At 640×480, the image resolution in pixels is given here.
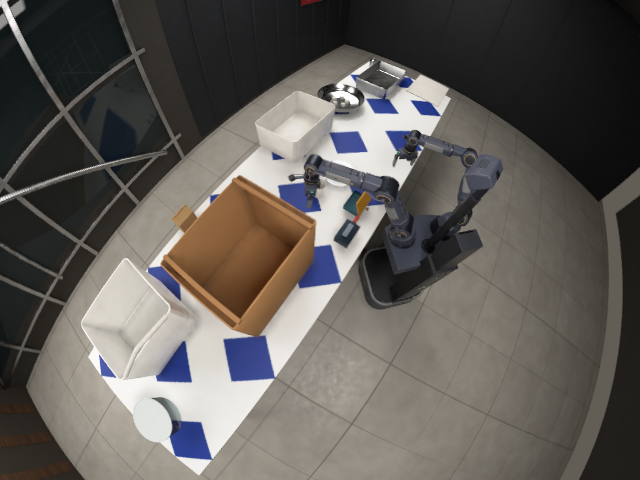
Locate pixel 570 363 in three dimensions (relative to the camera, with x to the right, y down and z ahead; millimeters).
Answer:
(3046, 1502, 1840)

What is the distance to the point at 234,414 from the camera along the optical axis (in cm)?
106.2

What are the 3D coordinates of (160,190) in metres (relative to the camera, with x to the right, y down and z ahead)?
(-1.803, -0.559, 2.523)

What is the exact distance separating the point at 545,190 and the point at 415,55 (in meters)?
3.16

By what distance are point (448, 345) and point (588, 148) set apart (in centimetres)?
437.9

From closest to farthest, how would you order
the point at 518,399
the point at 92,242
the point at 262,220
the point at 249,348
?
the point at 249,348, the point at 262,220, the point at 518,399, the point at 92,242

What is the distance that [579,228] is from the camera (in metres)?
2.65

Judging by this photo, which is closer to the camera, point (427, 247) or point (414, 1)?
point (427, 247)

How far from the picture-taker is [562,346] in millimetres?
1938

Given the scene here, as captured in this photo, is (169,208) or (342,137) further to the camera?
(169,208)

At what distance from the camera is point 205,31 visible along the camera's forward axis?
6.025ft

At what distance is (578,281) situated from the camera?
2285mm

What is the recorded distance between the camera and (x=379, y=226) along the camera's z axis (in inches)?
96.44

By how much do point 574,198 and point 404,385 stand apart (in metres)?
4.29

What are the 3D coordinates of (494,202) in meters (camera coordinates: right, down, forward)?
(2.147, -0.461, 2.679)

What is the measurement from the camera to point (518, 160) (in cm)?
307.4

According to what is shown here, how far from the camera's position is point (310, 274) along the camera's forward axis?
1.40 m

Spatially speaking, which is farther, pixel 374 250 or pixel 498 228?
pixel 498 228

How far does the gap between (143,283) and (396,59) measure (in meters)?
5.08

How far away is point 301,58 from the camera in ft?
11.23

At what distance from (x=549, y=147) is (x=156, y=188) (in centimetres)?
615.5

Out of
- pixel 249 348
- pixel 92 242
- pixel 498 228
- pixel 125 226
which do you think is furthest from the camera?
pixel 498 228

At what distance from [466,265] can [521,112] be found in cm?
326.9
